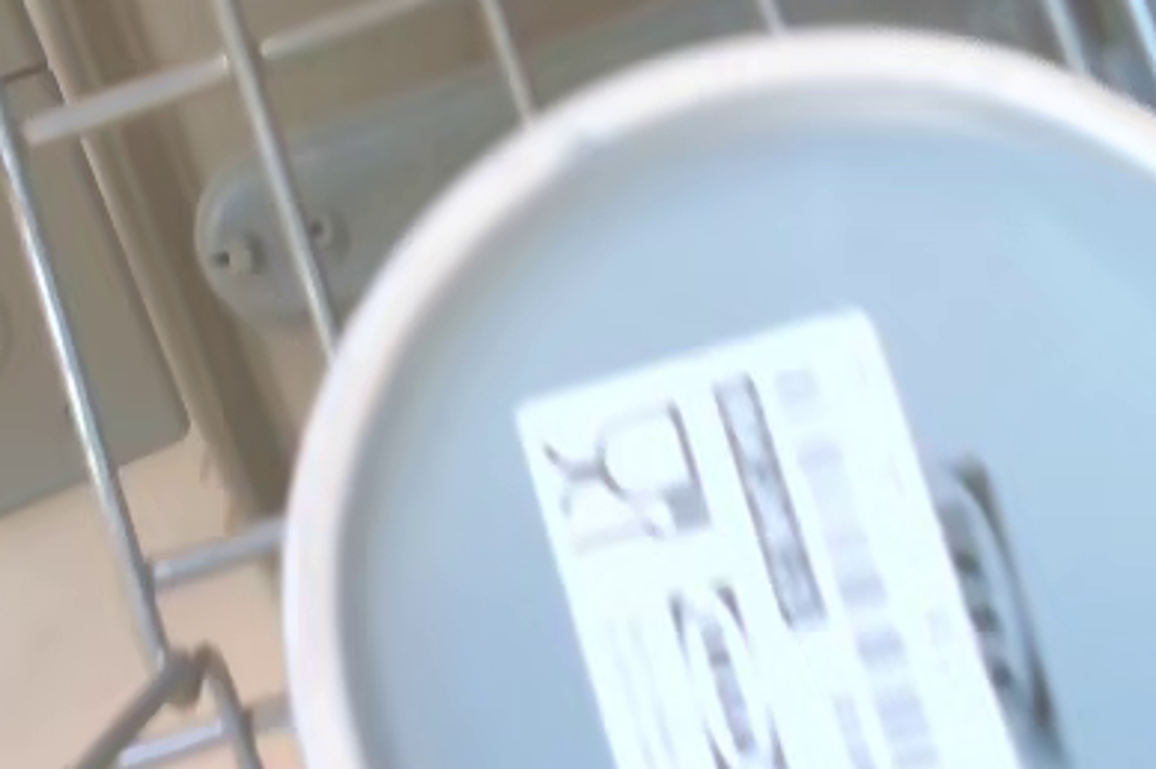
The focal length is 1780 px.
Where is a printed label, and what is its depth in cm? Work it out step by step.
Location: (794, 698)
Opposite edges: (586, 654), (946, 550)
Size in the image = sqrt((946 - 586)^2 + (654 - 550)^2) = 375 px
Physical size ≈ 2.6 cm
Distance = focal length * physical size / size in the image = 1780 * 2.6 / 375 = 12.3 cm
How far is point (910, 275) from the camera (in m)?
0.126
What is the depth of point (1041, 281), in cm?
12.5
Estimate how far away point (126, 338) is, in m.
0.461
